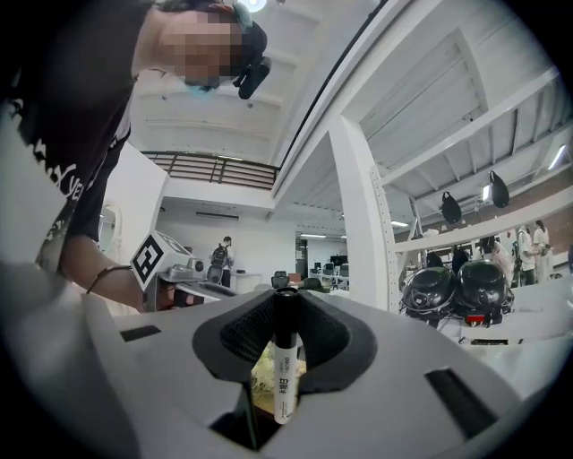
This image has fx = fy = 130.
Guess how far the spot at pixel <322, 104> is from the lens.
Roughly 1.11 metres from the viewpoint.

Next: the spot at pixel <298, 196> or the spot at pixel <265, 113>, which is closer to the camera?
That would be the spot at pixel <298, 196>.

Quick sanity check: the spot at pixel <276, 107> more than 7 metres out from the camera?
No

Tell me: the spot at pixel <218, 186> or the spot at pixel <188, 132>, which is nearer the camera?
Pretty sure it's the spot at pixel <218, 186>.

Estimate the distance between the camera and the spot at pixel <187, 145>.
4.96 metres.

